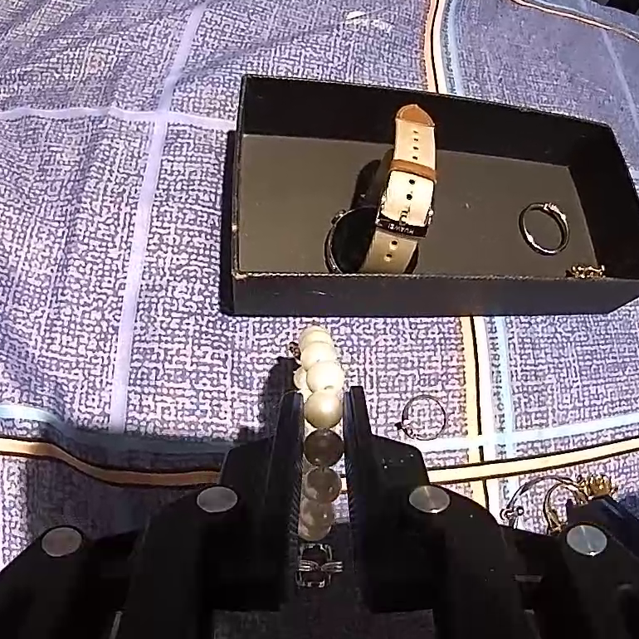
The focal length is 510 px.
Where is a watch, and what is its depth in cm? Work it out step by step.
Position in the image: (407, 181)
Endpoints: (378, 186), (433, 196)
Size in pixels = √((433 − 378)² + (196 − 186)²) = 56 px
Physical size ≈ 2.0 cm
Depth = focal length × physical size / size in pixels = 510 × 2.0 / 56 = 18.2 cm
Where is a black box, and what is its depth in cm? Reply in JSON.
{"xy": [300, 147], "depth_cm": 24.7}
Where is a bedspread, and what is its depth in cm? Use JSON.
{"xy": [10, 339], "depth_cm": 17.7}
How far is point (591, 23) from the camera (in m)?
0.35
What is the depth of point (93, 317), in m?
0.19
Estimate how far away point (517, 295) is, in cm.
20.8
